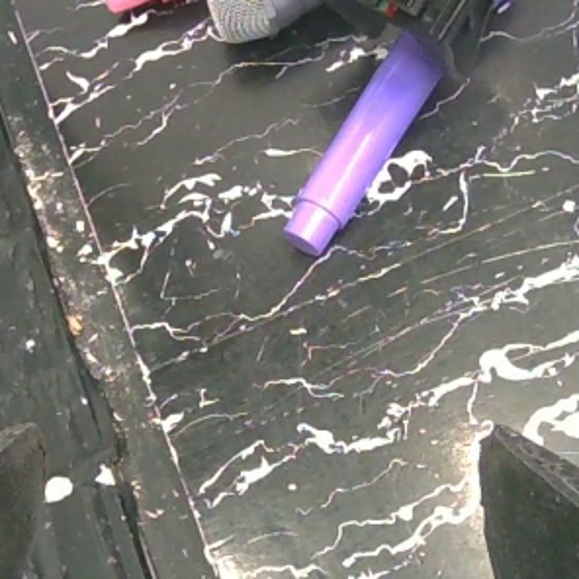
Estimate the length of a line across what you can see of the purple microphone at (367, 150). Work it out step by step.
Real size ≈ 3.2 cm
Edge pixels: (338, 131), (386, 162)
Apparent size = sqrt((386 - 338)^2 + (162 - 131)^2) = 57 px
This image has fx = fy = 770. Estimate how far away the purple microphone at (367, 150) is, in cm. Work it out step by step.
Depth = focal length * real size / apparent size = 770 * 3.2 / 57 = 43.2 cm
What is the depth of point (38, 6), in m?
0.55
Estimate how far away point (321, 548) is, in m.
0.39
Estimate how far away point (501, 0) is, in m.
0.48
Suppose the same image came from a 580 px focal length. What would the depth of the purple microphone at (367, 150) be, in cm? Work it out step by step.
Depth = focal length * real size / apparent size = 580 * 3.2 / 57 = 32.6 cm
